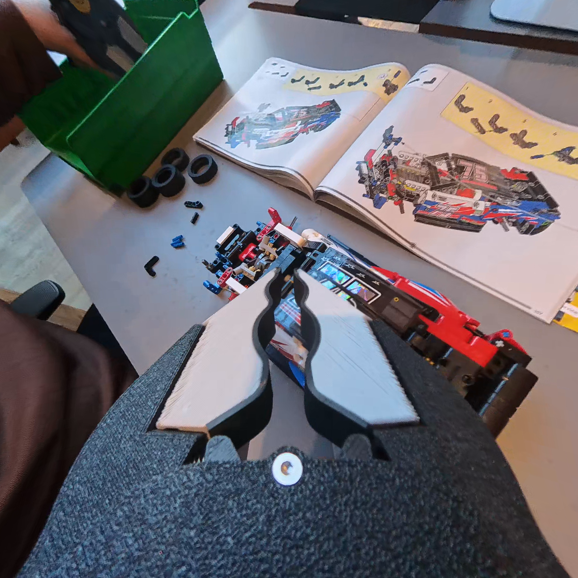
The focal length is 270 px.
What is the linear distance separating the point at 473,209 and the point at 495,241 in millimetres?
39

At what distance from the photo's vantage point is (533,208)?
0.245 meters

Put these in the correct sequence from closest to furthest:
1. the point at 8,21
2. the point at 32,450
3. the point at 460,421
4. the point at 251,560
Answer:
the point at 251,560, the point at 460,421, the point at 32,450, the point at 8,21

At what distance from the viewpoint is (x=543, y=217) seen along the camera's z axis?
0.785ft

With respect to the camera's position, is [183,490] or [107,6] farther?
[107,6]

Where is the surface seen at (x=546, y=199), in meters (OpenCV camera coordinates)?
(0.234, -0.082, 0.245)

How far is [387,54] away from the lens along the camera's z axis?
0.382 metres

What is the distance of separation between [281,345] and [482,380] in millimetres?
144

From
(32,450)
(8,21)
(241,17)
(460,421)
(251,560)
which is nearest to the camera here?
(251,560)

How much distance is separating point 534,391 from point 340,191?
9.27 inches

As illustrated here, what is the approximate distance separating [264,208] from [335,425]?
1.022ft

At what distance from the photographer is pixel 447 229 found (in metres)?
0.260

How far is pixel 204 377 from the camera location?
0.243ft

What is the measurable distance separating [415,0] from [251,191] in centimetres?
38.2

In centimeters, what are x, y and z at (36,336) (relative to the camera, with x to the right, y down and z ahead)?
(-30.2, 5.8, 31.6)

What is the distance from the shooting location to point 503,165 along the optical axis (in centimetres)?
26.7

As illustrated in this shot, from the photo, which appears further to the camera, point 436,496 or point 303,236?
point 303,236

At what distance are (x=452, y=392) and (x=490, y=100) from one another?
34.7cm

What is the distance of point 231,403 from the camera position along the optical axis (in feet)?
0.220

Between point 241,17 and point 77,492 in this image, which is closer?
point 77,492

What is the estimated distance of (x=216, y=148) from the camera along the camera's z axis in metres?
0.392

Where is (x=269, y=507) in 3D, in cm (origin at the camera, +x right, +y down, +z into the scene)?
(-0.4, 3.8, 4.5)

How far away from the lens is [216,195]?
38.0cm
